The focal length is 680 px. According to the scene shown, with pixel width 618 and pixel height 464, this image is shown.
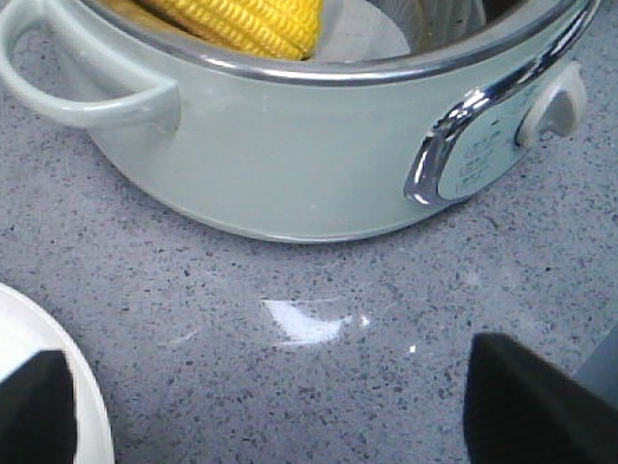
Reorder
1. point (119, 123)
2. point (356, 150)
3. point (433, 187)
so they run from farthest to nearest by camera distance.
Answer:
point (433, 187)
point (356, 150)
point (119, 123)

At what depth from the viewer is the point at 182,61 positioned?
0.227 m

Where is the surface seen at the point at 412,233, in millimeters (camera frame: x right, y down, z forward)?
(53, 1, 354)

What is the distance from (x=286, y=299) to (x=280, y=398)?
47mm

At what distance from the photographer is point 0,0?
16.04 inches

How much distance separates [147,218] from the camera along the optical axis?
34.5 cm

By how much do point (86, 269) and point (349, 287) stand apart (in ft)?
0.421

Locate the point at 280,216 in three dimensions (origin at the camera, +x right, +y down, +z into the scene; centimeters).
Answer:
(-1.2, -0.6, 29.1)

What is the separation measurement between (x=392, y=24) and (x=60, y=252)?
214 millimetres

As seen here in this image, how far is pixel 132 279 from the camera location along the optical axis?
1.080 feet

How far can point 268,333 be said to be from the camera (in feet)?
1.057

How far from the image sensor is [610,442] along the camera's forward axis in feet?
0.281

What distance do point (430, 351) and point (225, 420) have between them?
3.93 inches

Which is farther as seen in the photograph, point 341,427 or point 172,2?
point 341,427

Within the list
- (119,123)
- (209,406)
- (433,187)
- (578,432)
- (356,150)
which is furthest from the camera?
(209,406)

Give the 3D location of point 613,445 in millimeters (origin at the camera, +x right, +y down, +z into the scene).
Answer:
(36, 25, 85)

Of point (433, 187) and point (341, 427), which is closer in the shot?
point (433, 187)

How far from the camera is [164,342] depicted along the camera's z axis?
1.035 ft

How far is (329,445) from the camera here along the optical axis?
30.1 cm

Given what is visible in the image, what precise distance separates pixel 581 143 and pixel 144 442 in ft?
0.914

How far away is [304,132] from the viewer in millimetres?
244

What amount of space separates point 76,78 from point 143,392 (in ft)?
0.456

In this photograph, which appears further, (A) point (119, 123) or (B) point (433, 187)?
(B) point (433, 187)
